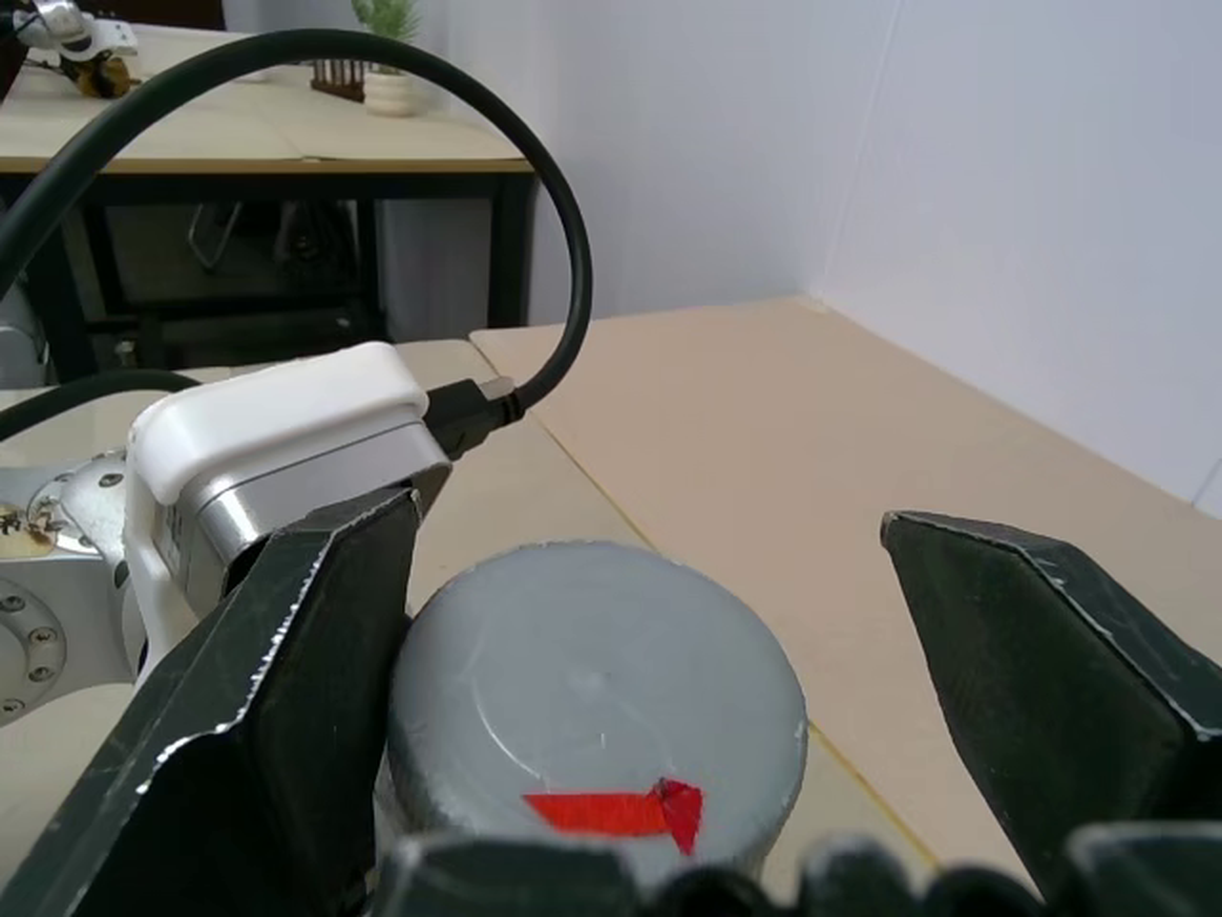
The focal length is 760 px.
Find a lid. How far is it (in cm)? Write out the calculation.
Pixel: (600, 669)
Opposite edges: (396, 668), (809, 745)
Apparent size = sqrt((809 - 396)^2 + (745 - 668)^2) = 420 px
True size: about 4.5 cm
Distance = focal length * true size / apparent size = 760 * 4.5 / 420 = 8.1 cm
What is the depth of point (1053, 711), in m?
0.069
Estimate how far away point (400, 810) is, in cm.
7.2
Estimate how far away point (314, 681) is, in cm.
6.3
